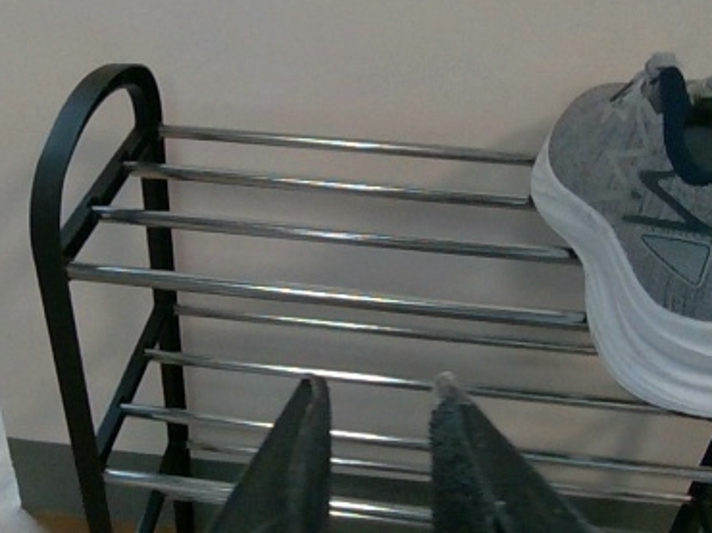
The grey knit sneaker at [693, 206] lies roughly 23.5 cm from the fingertips.
